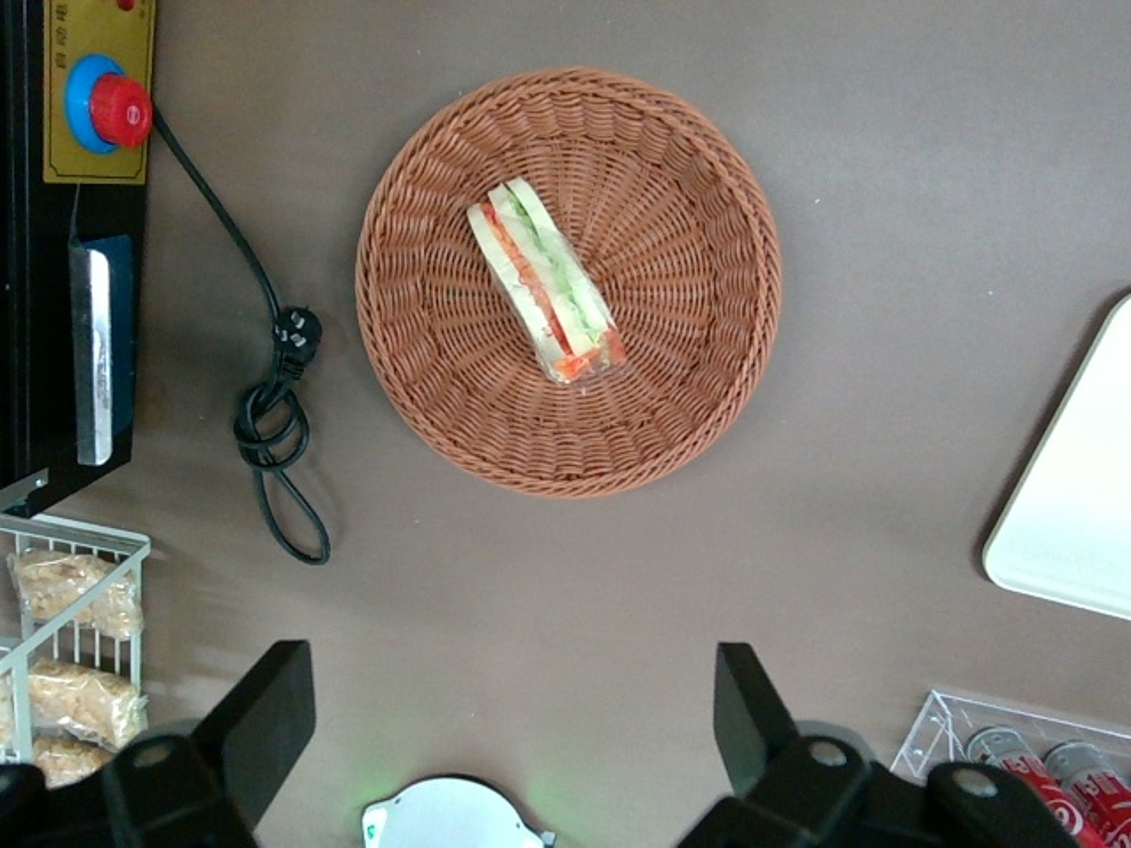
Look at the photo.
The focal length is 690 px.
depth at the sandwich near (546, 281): 16.7 inches
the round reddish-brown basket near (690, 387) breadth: 11.4 inches
